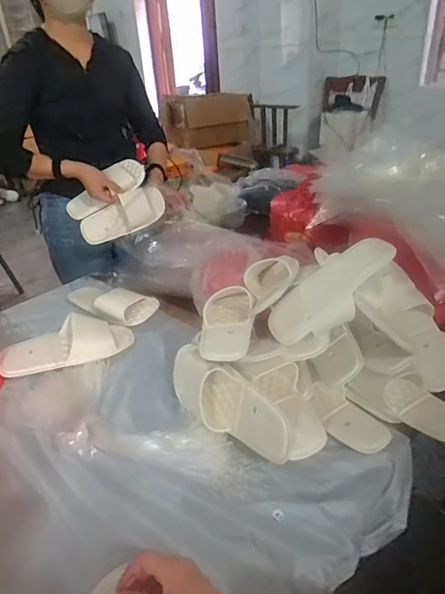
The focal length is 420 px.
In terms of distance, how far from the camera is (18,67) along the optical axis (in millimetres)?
1102

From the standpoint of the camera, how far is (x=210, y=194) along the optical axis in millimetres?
1658

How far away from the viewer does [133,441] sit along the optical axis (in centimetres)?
68.5

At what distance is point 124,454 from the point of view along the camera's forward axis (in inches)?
26.34

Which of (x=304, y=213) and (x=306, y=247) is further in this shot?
(x=304, y=213)

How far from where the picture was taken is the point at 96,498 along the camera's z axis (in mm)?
612

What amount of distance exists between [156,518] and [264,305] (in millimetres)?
368

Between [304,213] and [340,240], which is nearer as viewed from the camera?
[340,240]

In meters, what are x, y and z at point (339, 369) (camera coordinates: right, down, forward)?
(0.189, 0.117, 0.685)

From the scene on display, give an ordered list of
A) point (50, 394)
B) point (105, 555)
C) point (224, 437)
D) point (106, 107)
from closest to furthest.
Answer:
point (105, 555) < point (224, 437) < point (50, 394) < point (106, 107)

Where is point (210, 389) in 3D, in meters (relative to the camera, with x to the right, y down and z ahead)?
(-0.021, 0.156, 0.714)

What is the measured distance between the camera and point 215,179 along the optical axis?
5.350ft

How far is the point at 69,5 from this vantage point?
3.549ft

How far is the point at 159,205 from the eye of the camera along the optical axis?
46.00 inches

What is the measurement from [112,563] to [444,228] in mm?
742

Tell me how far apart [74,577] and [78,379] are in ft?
1.214

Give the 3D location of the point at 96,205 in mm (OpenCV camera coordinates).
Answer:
(-346, -251, 1165)

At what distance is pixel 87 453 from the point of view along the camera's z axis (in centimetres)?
66.9

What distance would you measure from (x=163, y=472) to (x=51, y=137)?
99.5cm

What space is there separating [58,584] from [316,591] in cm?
31.1

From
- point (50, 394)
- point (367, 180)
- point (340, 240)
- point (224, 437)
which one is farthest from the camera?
point (340, 240)

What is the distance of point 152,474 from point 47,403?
0.263m

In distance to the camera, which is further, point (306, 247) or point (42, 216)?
point (42, 216)
